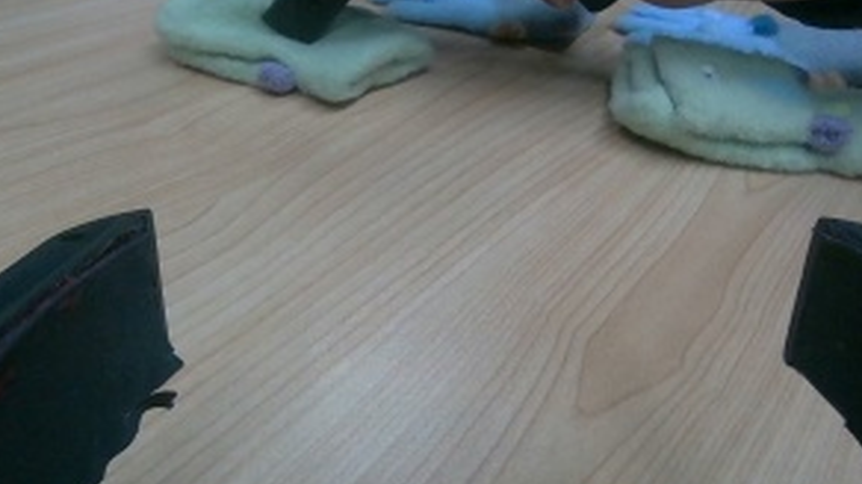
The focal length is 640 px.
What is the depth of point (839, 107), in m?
0.247
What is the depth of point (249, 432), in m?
0.144
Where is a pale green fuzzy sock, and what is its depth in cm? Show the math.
Pixel: (219, 36)
Edges: (166, 0), (404, 79)
Size in the image = √((404 − 166)² + (79 − 0)²) = 251 px
Physical size ≈ 11.3 cm
Distance from the camera = focal length × physical size ÷ size in the image = 640 × 11.3 ÷ 251 = 28.8 cm
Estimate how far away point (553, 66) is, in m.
0.312
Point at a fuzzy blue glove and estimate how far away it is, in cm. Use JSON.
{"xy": [860, 54], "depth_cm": 30.7}
